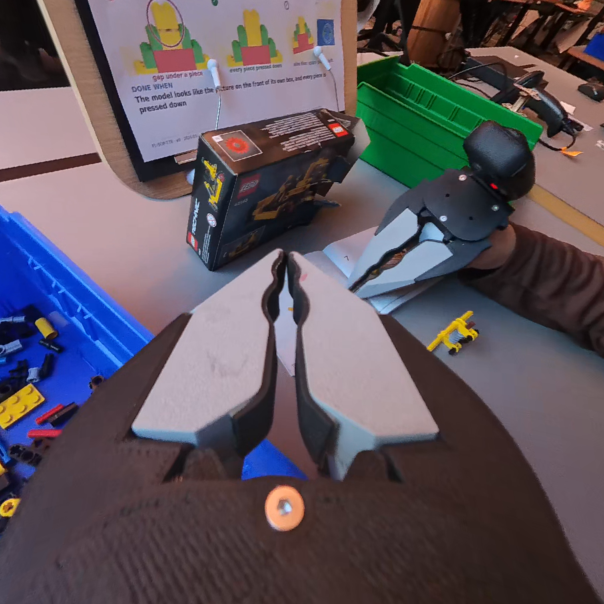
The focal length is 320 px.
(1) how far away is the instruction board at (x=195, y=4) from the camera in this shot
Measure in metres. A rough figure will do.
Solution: 0.23
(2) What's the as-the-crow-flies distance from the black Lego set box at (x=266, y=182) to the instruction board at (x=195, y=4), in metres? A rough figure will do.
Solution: 0.15
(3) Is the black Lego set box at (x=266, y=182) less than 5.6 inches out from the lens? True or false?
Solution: false
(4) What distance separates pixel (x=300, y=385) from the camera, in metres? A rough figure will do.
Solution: 0.08
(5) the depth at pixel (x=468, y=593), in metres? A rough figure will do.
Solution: 0.05
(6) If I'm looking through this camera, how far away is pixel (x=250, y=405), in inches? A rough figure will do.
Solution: 3
